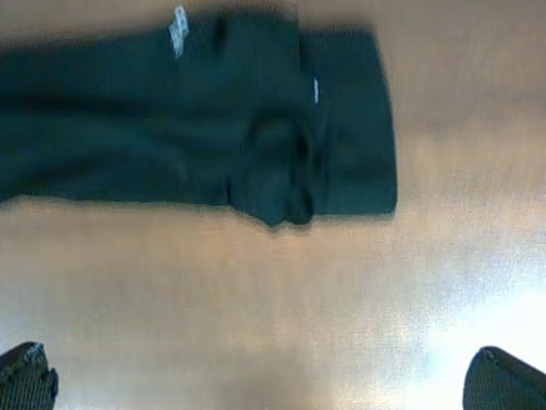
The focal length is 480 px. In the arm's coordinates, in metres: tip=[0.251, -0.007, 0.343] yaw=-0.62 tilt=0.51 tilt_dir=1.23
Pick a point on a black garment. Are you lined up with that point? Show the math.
Black garment: pixel (102, 120)
Where the gripper would land: (317, 255)
Gap right in the image: about -0.200 m
Gap up in the image: about 0.127 m
Image right, in the arm's axes = (cos(yaw), sin(yaw)) = (cos(-0.62), sin(-0.62)) = (0.814, -0.581)
Image up, in the arm's axes = (-sin(yaw), cos(yaw)) = (0.581, 0.814)
Move = gap right * image right + gap up * image up = -0.200 * (0.814, -0.581) + 0.127 * (0.581, 0.814) = (-0.089, 0.220) m
Target = tip + move = (0.251, -0.007) + (-0.089, 0.220) = (0.162, 0.213) m
Length of the move = sqrt((-0.089)^2 + 0.220^2) = 0.237 m
Lined up (within 0.02 m)? 0.237 >= 0.02, so no
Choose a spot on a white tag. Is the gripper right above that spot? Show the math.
White tag: pixel (181, 25)
Where the gripper would land: (317, 255)
Gap right in the image: about -0.128 m
Gap up in the image: about 0.217 m
Image right, in the arm's axes = (cos(yaw), sin(yaw)) = (cos(-0.62), sin(-0.62)) = (0.814, -0.581)
Image up, in the arm's axes = (-sin(yaw), cos(yaw)) = (0.581, 0.814)
Move = gap right * image right + gap up * image up = -0.128 * (0.814, -0.581) + 0.217 * (0.581, 0.814) = (0.022, 0.251) m
Target = tip + move = (0.251, -0.007) + (0.022, 0.251) = (0.273, 0.244) m
Length of the move = sqrt(0.022^2 + 0.251^2) = 0.252 m
Lined up (within 0.02 m)? 0.252 >= 0.02, so no
